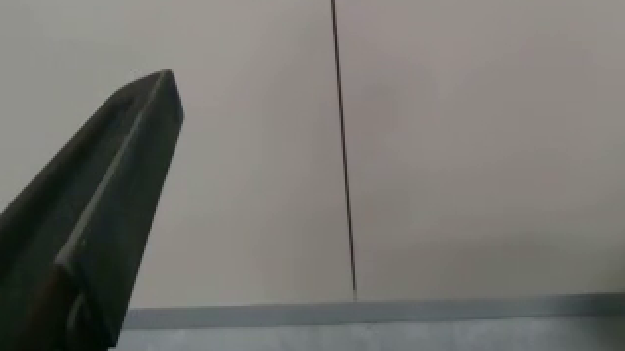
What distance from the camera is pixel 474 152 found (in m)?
0.627

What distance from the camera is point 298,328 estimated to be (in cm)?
87.7

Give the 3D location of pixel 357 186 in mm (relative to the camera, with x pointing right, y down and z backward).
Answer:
(49, 10, -666)

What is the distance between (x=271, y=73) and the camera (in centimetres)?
58.1

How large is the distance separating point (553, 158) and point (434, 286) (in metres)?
0.225

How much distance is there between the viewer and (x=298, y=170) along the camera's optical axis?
25.80 inches

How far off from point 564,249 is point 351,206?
25.0cm

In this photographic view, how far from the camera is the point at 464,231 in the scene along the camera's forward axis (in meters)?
0.702

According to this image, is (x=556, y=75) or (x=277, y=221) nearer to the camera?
(x=556, y=75)

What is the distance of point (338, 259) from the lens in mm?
741

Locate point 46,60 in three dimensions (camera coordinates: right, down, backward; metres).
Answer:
(-0.234, -0.103, -0.587)

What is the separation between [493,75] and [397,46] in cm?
9.4

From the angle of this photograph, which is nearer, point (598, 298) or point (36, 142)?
point (36, 142)

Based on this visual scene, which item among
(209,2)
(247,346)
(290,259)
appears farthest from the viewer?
(247,346)

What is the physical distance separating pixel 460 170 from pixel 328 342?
13.14 inches

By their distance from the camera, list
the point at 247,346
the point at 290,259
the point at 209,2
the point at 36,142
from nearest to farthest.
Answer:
the point at 209,2 → the point at 36,142 → the point at 290,259 → the point at 247,346

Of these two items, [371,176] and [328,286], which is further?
[328,286]

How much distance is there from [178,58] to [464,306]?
0.492m

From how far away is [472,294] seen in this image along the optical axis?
30.33 inches

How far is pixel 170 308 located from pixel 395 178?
36.9cm

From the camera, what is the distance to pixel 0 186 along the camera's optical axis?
69.1cm

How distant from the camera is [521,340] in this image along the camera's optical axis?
829 mm

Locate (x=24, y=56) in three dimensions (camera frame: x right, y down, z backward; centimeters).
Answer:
(-25.2, -10.6, -58.5)
